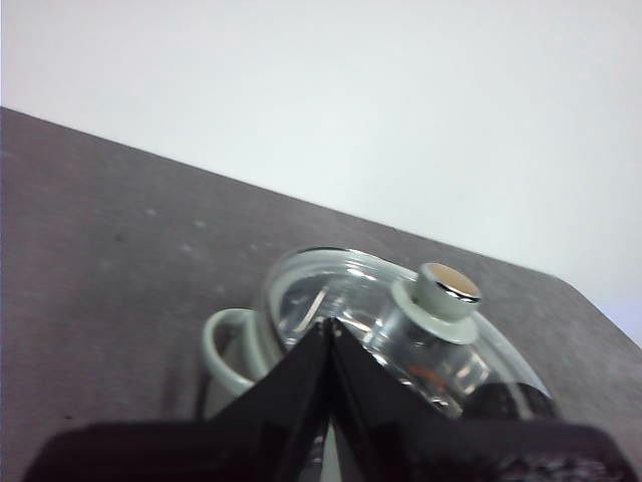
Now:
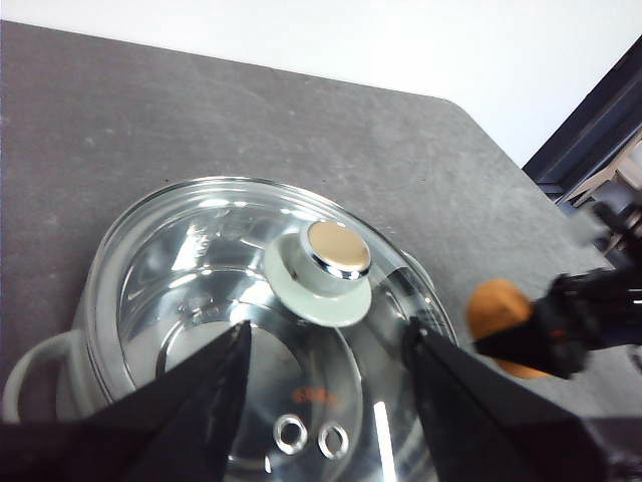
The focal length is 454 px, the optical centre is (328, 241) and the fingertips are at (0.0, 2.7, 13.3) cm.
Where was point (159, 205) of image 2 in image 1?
[312, 259]
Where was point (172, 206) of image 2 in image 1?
[319, 263]
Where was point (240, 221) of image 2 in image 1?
[366, 291]
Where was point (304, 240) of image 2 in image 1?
[427, 271]
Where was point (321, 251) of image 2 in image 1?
[441, 279]
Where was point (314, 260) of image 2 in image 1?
[435, 283]
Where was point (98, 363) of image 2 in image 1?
[275, 326]
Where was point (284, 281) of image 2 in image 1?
[408, 303]
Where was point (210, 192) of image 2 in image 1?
[346, 262]
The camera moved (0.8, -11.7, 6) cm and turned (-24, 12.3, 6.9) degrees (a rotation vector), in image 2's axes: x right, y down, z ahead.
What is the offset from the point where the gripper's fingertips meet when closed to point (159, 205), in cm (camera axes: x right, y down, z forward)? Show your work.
Same point in image 1: (312, 259)
Lens distortion: small
With the camera's turn undone = (312, 259) rotated by (24, -12.3, -6.9) degrees = (196, 66)
Parallax in y = 66 − 205 = -139 px
Pixels from centre = 66 − 241 = -175 px
Depth = (focal length × move down − pixels from centre × move ahead) / parallax = (454 × (-11.7) − (-175) × 6) / (-139) = (-5311.8 − (-1050)) / (-139) = -4261.8 / (-139) = 30.7 cm
Right of the camera = (x − centre x) × depth / focal length = (159 − 328) × 30.7 / 454 = -11.4 cm
Down from the camera = (y − centre y) × depth / focal length = (205 − 241) × 30.7 / 454 = -2.4 cm
Offset = (right, down, depth) − fingertips = (-11.4, -2.4, 30.7) − (0.0, 2.7, 13.3) = (-11.4, -5.1, 17.4) cm
Would closing now pinch that exact spot? no
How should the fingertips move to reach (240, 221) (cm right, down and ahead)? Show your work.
Same point in image 1: (366, 291)
Lens distortion: small
With the camera's turn undone = (366, 291) rotated by (24, -12.3, -6.9) degrees = (260, 96)
Parallax in y = 96 − 221 = -125 px
Pixels from centre = 96 − 241 = -145 px
Depth = (focal length × move down − pixels from centre × move ahead) / parallax = (454 × (-11.7) − (-145) × 6) / (-125) = (-5311.8 − (-870)) / (-125) = -4441.8 / (-125) = 35.5 cm
Right of the camera = (x − centre x) × depth / focal length = (240 − 328) × 35.5 / 454 = -6.9 cm
Down from the camera = (y − centre y) × depth / focal length = (221 − 241) × 35.5 / 454 = -1.6 cm
Offset = (right, down, depth) − fingertips = (-6.9, -1.6, 35.5) − (0.0, 2.7, 13.3) = (-6.9, -4.3, 22.2) cm
Would closing now pinch that exact spot? no
